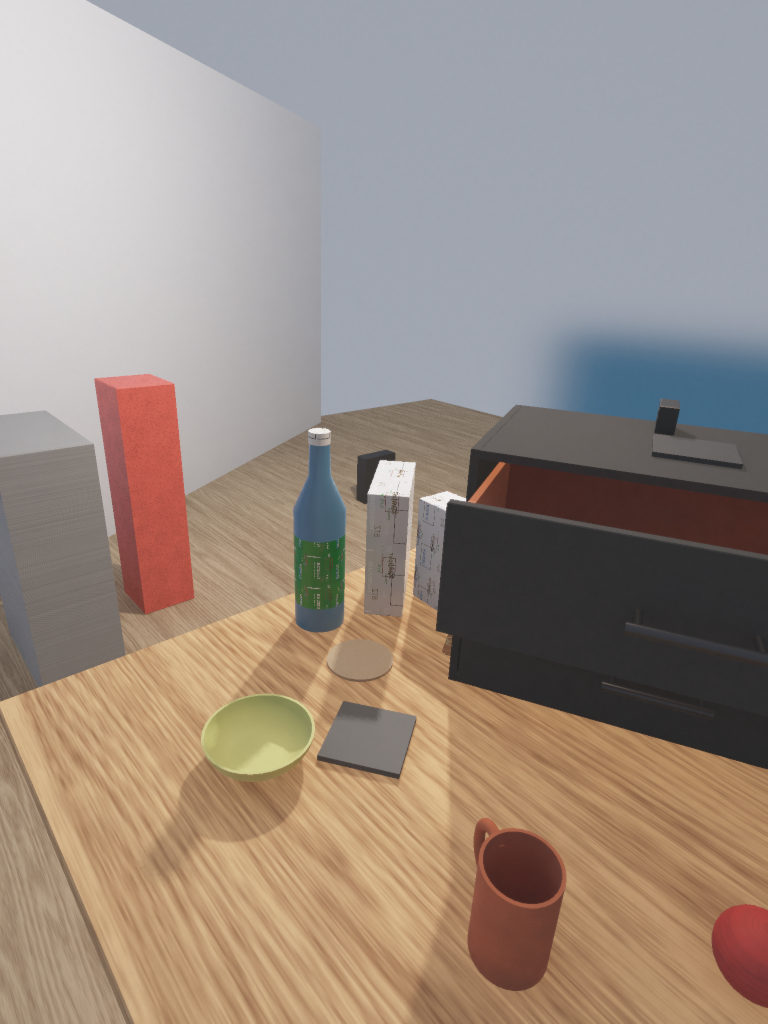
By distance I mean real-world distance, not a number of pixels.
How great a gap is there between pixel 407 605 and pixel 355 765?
1.163 ft

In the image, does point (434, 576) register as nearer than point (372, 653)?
No

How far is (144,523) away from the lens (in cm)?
248.1

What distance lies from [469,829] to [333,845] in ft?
0.443

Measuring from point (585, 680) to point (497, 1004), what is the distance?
1.150 ft

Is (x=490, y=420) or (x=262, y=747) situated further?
(x=490, y=420)

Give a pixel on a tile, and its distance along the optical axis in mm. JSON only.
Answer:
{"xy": [368, 739], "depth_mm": 689}

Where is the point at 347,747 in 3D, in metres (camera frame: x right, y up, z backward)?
(-0.041, -0.267, -0.676)

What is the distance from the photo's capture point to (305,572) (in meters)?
0.863

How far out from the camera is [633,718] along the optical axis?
0.708 meters

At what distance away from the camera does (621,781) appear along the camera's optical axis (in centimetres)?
65.6

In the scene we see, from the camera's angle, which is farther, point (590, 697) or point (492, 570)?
point (590, 697)

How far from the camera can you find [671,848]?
0.581m

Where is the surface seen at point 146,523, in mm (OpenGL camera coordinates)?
(-991, -48, -2487)

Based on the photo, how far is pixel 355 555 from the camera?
323.5 cm

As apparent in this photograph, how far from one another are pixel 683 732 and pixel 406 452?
4448mm

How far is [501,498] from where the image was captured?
31.16 inches

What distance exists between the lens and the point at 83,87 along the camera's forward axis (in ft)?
8.929

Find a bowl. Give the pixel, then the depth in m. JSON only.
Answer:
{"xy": [258, 737], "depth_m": 0.689}
